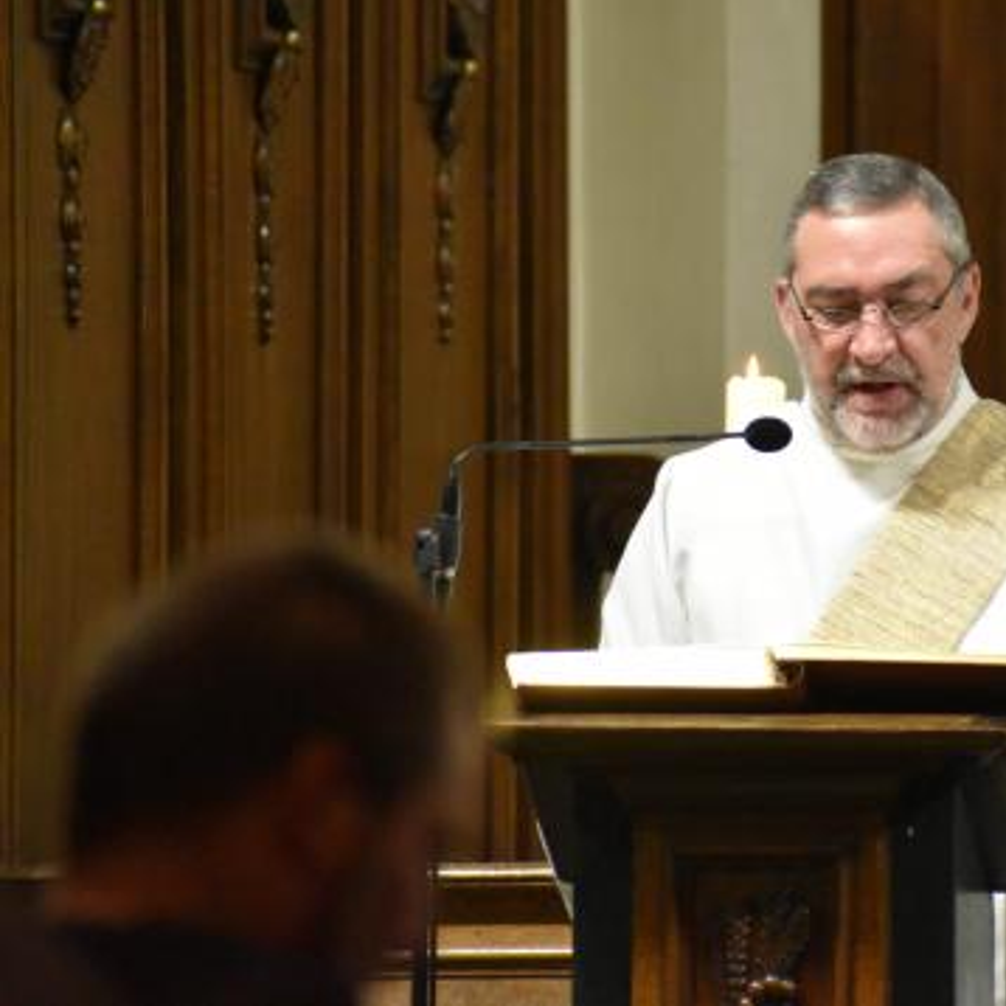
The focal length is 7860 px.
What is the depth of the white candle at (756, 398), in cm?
1189.8
